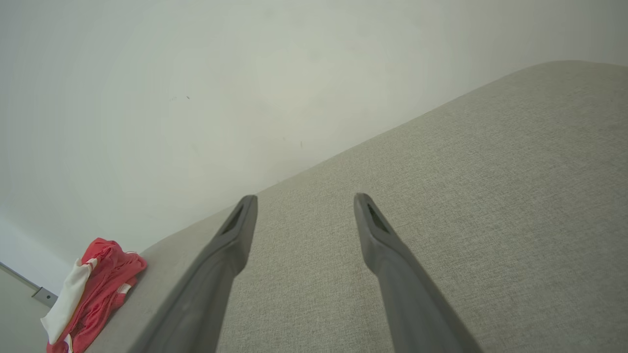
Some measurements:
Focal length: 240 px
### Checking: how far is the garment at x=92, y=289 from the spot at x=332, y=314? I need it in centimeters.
About 44.9 centimeters

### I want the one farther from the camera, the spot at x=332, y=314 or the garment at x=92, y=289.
The garment at x=92, y=289

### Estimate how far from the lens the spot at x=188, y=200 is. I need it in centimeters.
About 77.4 centimeters

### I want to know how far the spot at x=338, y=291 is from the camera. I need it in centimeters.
About 22.4 centimeters

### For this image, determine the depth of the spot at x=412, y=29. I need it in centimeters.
About 50.0 centimeters

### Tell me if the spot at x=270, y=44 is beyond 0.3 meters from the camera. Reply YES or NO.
YES

